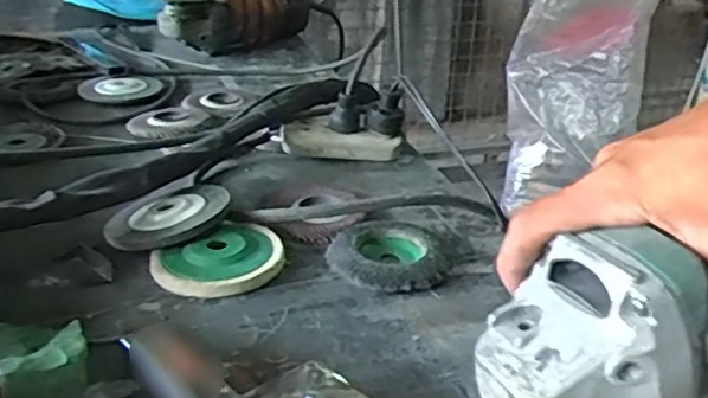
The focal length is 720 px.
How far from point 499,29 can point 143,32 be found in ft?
5.033

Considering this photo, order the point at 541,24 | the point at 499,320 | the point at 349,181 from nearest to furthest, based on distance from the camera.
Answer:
the point at 499,320 → the point at 349,181 → the point at 541,24

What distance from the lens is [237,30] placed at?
40.80 inches

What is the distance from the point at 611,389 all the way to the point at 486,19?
2186 millimetres

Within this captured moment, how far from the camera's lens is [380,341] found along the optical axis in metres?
0.464

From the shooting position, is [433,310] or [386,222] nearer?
[433,310]

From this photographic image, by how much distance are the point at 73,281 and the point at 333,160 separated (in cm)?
28.3

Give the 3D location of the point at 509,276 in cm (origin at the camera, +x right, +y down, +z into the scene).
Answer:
(7.0, 3.5, 32.1)

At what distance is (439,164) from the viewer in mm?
2313

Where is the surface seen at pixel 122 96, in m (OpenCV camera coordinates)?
(-0.271, -0.120, 0.840)

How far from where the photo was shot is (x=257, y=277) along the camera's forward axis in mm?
510

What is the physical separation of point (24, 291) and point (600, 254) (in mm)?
396

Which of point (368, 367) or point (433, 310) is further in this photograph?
point (433, 310)

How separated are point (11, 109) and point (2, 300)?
0.378 m

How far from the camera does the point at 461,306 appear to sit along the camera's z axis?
19.79 inches

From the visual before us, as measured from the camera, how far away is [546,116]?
2.240m

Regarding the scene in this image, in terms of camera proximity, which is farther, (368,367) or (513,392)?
(368,367)

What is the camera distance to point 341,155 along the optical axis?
71.2 cm

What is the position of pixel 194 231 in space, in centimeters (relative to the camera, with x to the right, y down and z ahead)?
(-11.9, 2.4, 53.8)

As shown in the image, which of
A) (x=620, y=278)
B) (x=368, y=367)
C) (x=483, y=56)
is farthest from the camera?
(x=483, y=56)

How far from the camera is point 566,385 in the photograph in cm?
26.9

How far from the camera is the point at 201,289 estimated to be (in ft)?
1.637

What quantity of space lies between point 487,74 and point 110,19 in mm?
1546
